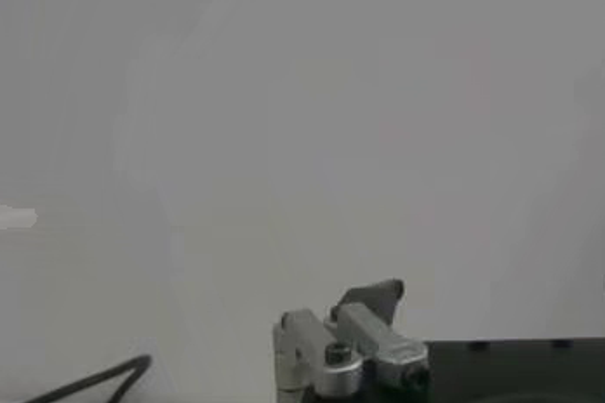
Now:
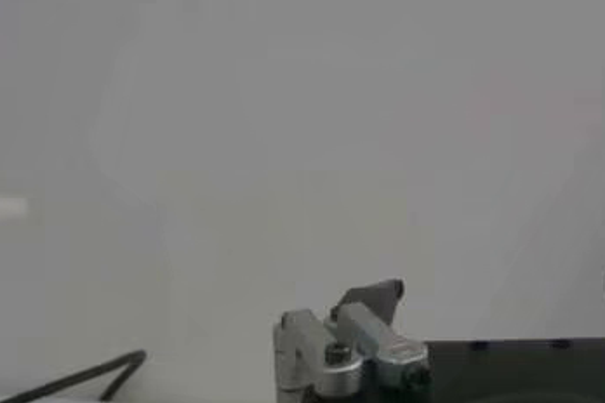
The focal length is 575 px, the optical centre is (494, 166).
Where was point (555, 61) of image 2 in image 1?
[547, 63]
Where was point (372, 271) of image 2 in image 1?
[372, 273]
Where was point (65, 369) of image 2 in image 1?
[72, 375]
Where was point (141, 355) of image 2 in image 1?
[146, 359]
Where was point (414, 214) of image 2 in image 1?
[412, 216]
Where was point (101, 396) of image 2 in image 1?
[108, 401]
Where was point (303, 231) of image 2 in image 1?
[303, 235]
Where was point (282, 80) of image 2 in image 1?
[279, 87]
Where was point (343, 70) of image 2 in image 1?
[339, 76]
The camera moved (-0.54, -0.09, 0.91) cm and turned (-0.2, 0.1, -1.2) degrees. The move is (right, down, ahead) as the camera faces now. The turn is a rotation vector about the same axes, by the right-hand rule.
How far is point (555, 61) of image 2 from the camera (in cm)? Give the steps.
Same point in image 1: (547, 63)
Lens distortion: small
Corrected for the turn = (547, 63) rotated by (0.2, -0.1, 1.2) degrees = (548, 62)
Parallax in x = 548 − 555 = -7 px, too small to triangulate
Depth ≈ 53.6 cm
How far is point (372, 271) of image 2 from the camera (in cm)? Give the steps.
Same point in image 1: (372, 273)
Lens distortion: small
Corrected for the turn = (372, 273) rotated by (0.2, -0.1, 1.2) degrees = (369, 268)
Parallax in x = 369 − 372 = -3 px, too small to triangulate
Depth ≈ 50.3 cm
